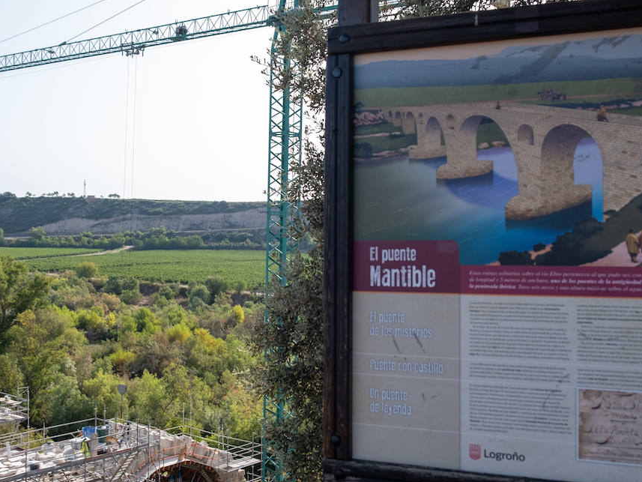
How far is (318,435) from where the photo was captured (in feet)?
14.2

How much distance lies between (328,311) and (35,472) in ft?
54.8

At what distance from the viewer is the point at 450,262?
2284 millimetres

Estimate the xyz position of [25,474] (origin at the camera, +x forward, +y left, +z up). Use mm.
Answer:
(15683, 7432, -5894)

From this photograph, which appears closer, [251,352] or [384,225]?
[384,225]

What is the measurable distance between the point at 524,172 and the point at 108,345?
4534 centimetres

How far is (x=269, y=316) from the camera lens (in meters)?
4.58

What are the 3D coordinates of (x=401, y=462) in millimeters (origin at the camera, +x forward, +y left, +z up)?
(2303, -276, -777)

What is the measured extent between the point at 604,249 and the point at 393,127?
0.81m

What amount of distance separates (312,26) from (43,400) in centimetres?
3125

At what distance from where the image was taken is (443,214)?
2.31m

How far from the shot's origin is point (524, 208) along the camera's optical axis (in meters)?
2.25

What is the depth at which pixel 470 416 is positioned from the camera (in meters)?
2.22

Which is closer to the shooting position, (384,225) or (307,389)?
(384,225)

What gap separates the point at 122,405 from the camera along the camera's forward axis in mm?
29937

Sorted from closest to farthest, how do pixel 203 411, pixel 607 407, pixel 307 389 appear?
pixel 607 407 → pixel 307 389 → pixel 203 411

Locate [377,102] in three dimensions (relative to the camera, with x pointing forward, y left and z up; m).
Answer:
(2.42, -0.21, 0.51)

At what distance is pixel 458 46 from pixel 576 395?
1242 millimetres

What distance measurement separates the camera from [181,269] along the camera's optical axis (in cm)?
7603

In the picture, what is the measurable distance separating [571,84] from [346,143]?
0.77 meters

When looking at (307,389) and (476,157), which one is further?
(307,389)

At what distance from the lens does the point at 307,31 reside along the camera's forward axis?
503 cm

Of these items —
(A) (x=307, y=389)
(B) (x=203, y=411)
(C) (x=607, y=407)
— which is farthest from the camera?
(B) (x=203, y=411)
